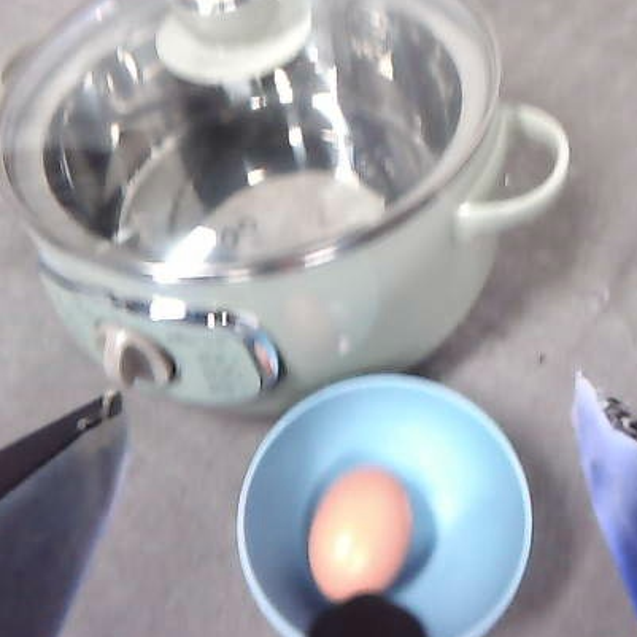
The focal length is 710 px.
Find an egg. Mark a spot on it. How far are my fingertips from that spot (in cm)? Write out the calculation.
Where the fingertips would meet: at (361, 444), depth ≈ 12.3 cm
Egg: at (359, 531), depth ≈ 30.7 cm
Forward = object depth − fingertip depth = 30.7 − 12.3 = 18.4 cm
Right of the fingertips ≈ 0.1 cm
Down from the fingertips ≈ 8.1 cm
Distance = √(forward² + right² + down²) = √(18.4² + 0.1² + 8.1²) = 20.1 cm
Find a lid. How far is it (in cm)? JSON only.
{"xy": [253, 108], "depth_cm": 44.9}
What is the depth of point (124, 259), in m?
0.290
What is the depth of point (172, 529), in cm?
35.3
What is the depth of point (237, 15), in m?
0.312
